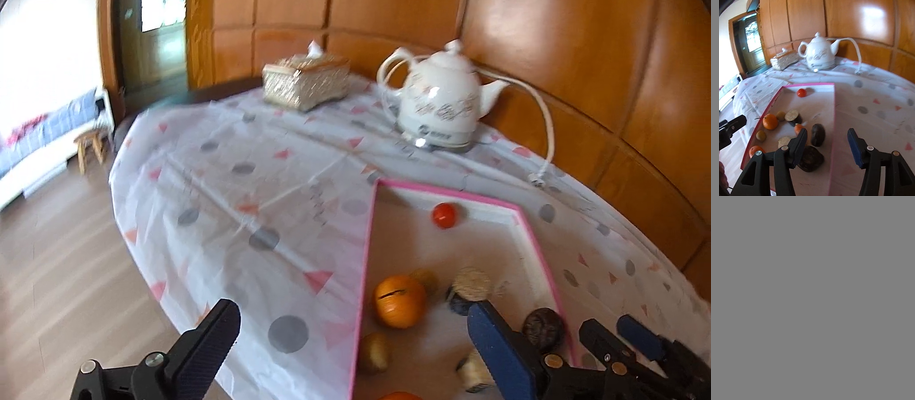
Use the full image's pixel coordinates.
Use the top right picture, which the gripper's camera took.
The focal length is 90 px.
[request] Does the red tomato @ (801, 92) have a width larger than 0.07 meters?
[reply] nope
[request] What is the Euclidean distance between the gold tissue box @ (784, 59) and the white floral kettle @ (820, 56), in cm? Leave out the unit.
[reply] 28.5
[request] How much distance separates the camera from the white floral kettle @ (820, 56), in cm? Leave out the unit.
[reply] 38.5
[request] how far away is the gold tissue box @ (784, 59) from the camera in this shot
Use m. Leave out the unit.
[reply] 0.509
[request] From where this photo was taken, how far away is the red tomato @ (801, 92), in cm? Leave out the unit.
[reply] 27.7
